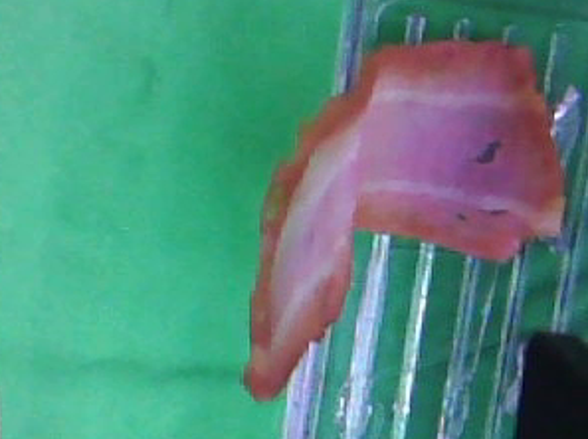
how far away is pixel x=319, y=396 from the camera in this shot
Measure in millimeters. Approx. 243 mm.
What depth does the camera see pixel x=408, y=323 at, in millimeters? Approx. 239 mm.
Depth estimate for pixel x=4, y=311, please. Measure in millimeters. Approx. 242 mm.
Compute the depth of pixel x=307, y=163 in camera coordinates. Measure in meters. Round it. Approx. 0.14 m.
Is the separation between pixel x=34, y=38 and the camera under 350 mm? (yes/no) Yes.
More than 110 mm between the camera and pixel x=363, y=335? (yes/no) Yes.
